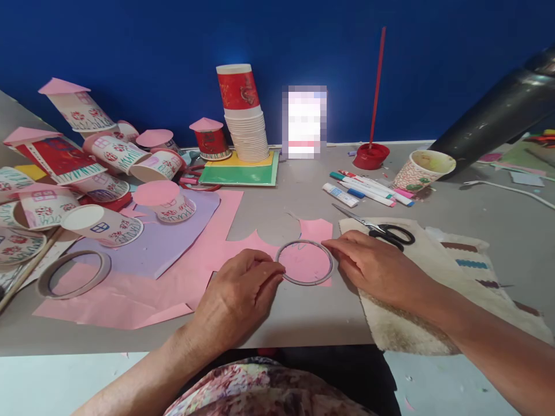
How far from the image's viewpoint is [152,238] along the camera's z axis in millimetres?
303

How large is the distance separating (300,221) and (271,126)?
10.44 inches

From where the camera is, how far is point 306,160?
16.83 inches

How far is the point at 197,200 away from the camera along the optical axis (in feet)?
1.135

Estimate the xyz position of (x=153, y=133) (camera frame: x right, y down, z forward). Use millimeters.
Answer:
(-252, -201, 373)

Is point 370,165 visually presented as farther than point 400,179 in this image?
Yes

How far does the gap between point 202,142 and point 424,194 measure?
467mm

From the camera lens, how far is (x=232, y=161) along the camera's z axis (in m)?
0.431

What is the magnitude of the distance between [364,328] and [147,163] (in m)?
0.455

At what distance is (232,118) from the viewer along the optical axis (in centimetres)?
33.5

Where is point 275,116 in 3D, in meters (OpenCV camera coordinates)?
(-0.005, -0.244, 0.375)

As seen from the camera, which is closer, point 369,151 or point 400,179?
point 400,179

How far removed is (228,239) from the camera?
0.301 m

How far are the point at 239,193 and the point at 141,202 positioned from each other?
0.529ft

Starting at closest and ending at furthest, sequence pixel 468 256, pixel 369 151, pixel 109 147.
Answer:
pixel 468 256
pixel 109 147
pixel 369 151

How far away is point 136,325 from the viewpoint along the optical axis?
0.223 m

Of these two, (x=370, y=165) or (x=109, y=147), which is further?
(x=370, y=165)

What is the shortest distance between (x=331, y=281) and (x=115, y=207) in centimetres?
40.9

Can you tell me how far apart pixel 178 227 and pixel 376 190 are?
367 millimetres

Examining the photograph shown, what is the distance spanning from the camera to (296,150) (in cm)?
45.2

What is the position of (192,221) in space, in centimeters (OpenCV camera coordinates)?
(-15.1, 3.2, 32.4)

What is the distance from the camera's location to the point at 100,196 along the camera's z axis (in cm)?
33.2

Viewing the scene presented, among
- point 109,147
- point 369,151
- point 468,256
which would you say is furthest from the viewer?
point 369,151
